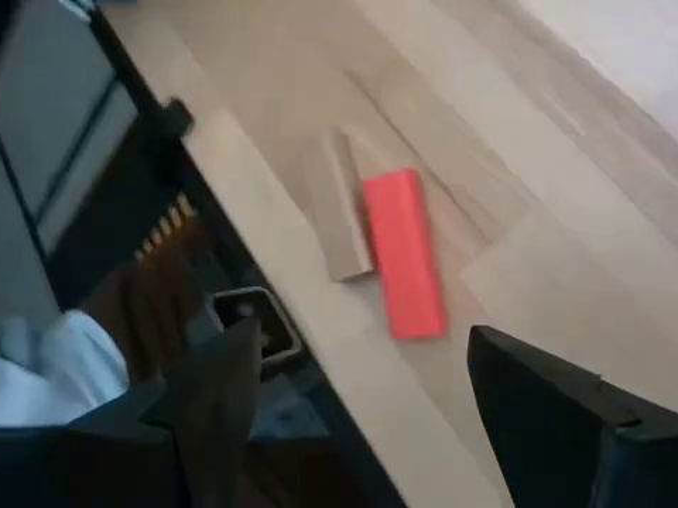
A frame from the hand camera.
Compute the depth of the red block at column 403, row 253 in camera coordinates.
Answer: Estimated at 0.210 m.
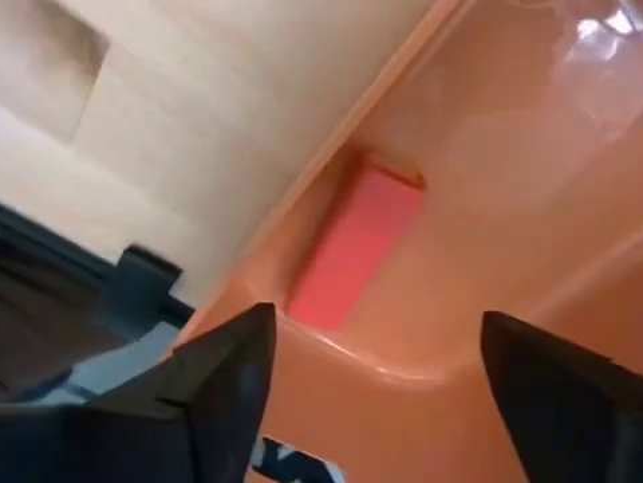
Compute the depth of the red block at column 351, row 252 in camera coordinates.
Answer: Estimated at 0.159 m.
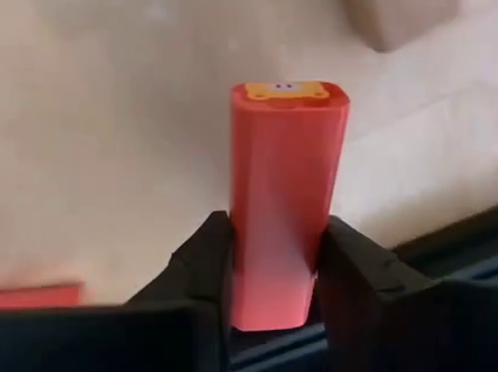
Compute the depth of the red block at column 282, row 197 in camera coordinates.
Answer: Estimated at 0.082 m.
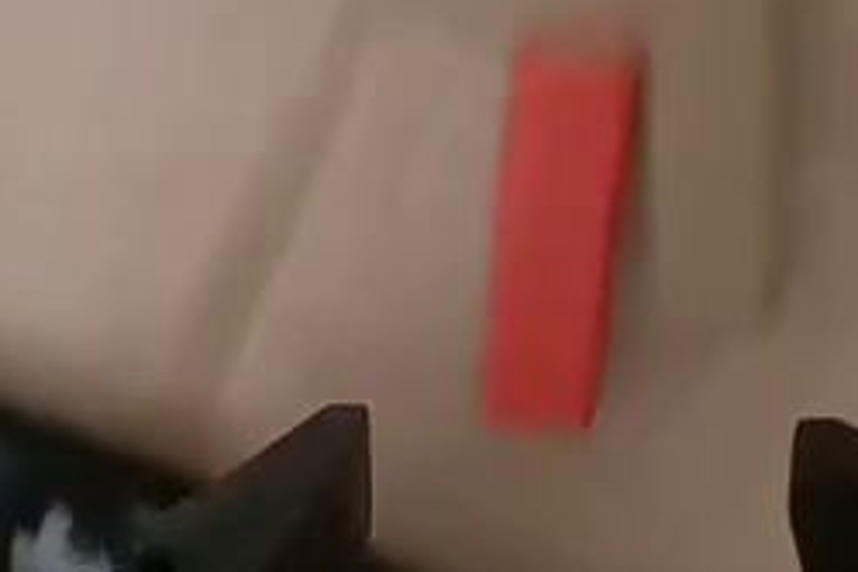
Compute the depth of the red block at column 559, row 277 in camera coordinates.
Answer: Estimated at 0.209 m.
